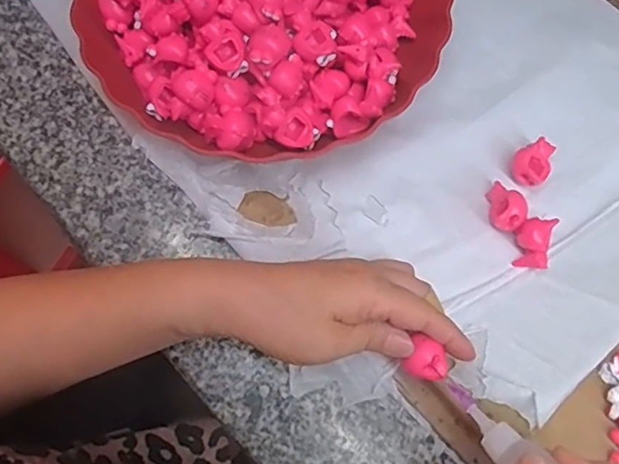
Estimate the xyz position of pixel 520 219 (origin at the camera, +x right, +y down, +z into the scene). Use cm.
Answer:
(13.2, -0.9, 34.9)

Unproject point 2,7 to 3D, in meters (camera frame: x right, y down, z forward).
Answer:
(-0.225, -0.165, 0.396)

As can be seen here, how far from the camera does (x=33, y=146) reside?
0.373m

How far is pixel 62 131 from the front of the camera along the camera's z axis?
1.239 feet

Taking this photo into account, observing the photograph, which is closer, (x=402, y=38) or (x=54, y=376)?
(x=54, y=376)

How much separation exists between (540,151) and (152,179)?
0.847ft

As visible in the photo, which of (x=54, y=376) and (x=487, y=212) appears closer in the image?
(x=54, y=376)

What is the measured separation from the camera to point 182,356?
1.138 feet

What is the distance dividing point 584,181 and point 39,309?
0.345 meters

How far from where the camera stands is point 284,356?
29.1cm

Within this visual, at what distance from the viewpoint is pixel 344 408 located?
34.5cm

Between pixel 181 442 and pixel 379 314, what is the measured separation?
21.4 cm

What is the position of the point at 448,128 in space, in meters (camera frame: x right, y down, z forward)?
(0.096, -0.072, 0.379)

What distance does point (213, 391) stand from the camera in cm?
34.4

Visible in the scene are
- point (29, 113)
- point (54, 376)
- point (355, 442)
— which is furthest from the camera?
point (29, 113)

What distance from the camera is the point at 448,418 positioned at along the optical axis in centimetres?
33.9

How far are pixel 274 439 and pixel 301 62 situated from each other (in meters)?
0.228

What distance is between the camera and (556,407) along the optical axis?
33.6 centimetres

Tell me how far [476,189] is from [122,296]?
9.09 inches

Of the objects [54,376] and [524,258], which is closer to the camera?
[54,376]

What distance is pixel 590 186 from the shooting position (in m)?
0.376

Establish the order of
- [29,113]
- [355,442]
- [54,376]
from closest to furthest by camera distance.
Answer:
1. [54,376]
2. [355,442]
3. [29,113]

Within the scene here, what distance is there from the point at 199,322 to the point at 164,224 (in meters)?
0.099
